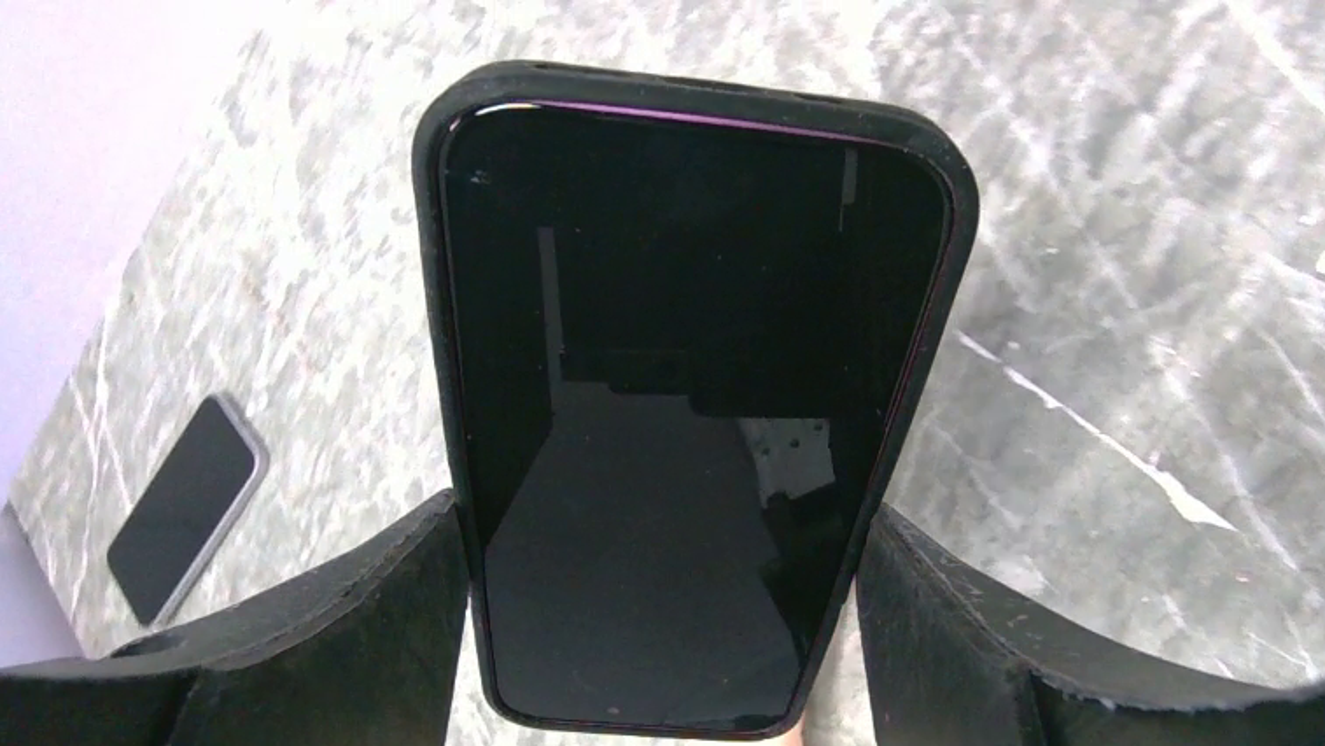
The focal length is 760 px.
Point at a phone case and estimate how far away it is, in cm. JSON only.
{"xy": [503, 83], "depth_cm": 9.1}
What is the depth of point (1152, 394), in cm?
25.6
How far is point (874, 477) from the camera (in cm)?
12.8
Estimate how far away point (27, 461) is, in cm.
56.4
